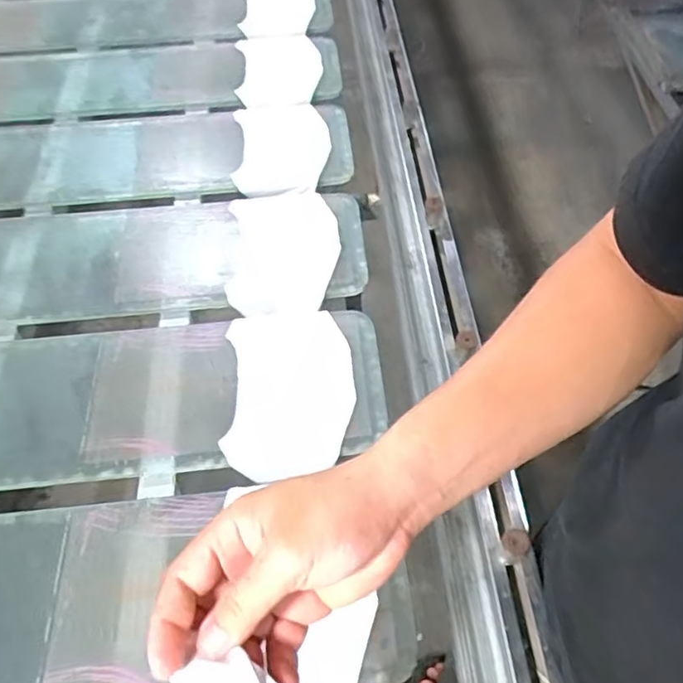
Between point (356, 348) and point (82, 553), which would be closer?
point (82, 553)

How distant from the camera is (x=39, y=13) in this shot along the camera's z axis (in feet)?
4.223

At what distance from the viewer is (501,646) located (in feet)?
1.683

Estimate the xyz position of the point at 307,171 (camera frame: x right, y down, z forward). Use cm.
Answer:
(-5.2, -26.6, 96.6)

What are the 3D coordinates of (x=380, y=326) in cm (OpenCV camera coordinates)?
(12.1, -4.4, 180.2)

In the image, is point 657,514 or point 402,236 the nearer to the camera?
point 657,514

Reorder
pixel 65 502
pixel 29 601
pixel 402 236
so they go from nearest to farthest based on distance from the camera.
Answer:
pixel 29 601
pixel 65 502
pixel 402 236

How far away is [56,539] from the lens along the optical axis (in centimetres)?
60.7

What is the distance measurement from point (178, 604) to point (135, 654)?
1.013ft

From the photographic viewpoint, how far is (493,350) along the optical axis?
0.363m

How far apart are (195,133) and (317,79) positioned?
0.875 ft

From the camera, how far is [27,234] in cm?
87.2

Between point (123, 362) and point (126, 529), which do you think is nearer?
point (126, 529)

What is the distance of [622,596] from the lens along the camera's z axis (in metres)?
0.303

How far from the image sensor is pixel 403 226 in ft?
2.855

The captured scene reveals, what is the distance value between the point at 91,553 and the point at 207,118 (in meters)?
0.745

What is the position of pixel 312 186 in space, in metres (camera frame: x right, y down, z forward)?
(-0.042, -0.239, 0.945)

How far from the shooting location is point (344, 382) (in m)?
0.731

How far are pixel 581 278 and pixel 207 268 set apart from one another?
56.1 cm

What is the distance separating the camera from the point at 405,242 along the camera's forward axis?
2.806 feet

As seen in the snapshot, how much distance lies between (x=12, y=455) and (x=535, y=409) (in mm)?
576

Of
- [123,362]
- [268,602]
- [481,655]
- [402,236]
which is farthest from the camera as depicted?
[402,236]

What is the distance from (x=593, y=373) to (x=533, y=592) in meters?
0.266
